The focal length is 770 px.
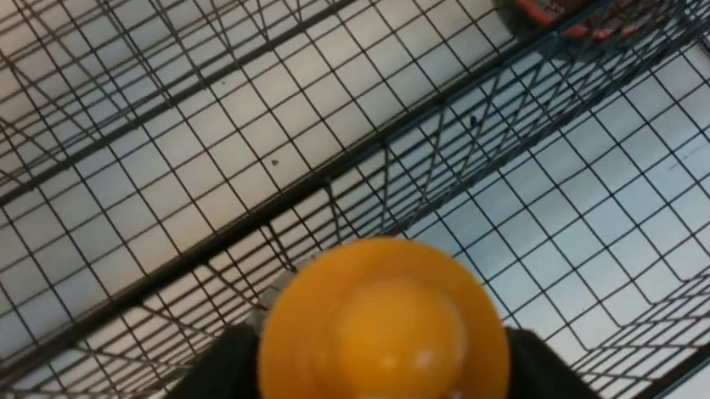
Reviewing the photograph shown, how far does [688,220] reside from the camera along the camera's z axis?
1.001 ft

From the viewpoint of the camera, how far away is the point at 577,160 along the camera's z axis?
0.307 metres

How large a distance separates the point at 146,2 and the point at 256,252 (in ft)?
0.364

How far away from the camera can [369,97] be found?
30.6 centimetres

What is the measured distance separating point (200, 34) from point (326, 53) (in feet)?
0.166

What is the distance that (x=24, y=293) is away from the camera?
0.284m

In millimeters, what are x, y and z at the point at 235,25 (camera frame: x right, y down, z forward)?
(-48, -70, 309)

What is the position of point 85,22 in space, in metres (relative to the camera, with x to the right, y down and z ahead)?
(-0.106, -0.070, 0.303)

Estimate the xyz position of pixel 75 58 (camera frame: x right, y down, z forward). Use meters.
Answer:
(-0.104, -0.053, 0.287)

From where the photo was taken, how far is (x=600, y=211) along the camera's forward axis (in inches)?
11.96

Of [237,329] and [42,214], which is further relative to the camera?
[42,214]

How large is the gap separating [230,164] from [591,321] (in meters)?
0.152

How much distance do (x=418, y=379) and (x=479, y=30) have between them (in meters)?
0.247

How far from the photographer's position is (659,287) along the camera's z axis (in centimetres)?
29.9

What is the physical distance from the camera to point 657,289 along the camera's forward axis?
299 millimetres

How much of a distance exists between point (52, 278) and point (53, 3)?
106mm

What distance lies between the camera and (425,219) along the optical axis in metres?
0.298

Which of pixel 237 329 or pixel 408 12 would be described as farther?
pixel 408 12

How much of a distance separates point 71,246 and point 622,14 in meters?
0.208

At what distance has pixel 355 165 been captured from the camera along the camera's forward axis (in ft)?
0.484
